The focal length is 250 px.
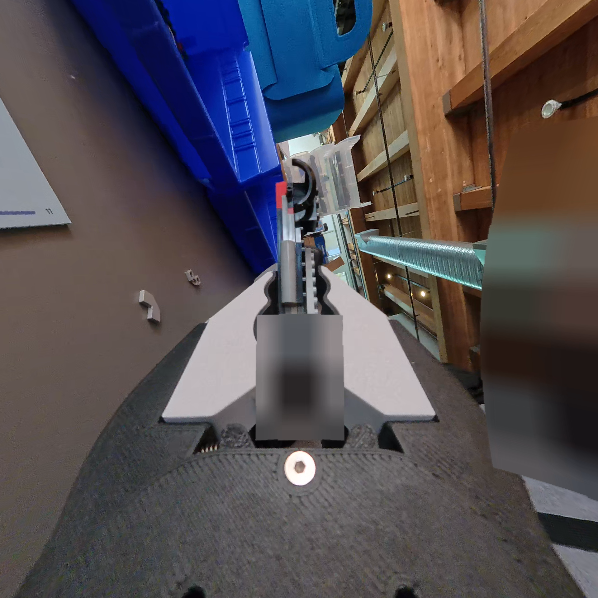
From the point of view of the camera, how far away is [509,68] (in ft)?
7.626

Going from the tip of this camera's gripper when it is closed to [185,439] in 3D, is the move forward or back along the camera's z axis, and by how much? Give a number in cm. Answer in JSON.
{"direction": "back", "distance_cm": 9.3}

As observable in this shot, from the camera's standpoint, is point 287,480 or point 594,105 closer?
point 287,480

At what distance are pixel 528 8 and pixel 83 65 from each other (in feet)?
12.881

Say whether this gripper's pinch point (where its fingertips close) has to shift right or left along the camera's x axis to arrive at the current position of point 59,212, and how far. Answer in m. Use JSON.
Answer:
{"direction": "left", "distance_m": 0.108}

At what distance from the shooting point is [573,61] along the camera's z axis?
2039 mm

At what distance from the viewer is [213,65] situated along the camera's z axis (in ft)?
1.233

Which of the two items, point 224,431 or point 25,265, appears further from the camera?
point 25,265

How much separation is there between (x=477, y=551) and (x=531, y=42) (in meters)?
3.442

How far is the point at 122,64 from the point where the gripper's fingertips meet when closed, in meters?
0.209

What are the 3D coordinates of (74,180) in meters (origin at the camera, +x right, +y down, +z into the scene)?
(-0.114, -0.060, 0.128)

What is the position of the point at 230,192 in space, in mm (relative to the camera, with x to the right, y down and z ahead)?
(-82, -128, 302)

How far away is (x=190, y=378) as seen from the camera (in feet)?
0.241

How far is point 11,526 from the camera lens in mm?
74

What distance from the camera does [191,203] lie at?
0.900ft

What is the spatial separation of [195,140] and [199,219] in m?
0.077

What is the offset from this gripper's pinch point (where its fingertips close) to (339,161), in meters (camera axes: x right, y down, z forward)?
(0.263, -0.890, 1.497)

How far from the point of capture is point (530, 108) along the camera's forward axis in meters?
2.467

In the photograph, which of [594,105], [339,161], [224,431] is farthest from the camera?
[594,105]

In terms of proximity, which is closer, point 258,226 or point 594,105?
point 258,226

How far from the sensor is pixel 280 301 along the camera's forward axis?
0.424 ft

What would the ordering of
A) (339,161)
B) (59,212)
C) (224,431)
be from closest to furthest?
(224,431)
(59,212)
(339,161)

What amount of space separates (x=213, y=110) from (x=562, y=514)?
53.9 centimetres

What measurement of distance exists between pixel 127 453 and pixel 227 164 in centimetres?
27.7

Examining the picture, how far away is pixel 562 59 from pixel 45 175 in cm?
363.7

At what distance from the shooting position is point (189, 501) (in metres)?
0.046

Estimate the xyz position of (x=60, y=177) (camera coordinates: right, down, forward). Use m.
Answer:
(-0.115, -0.059, 0.121)
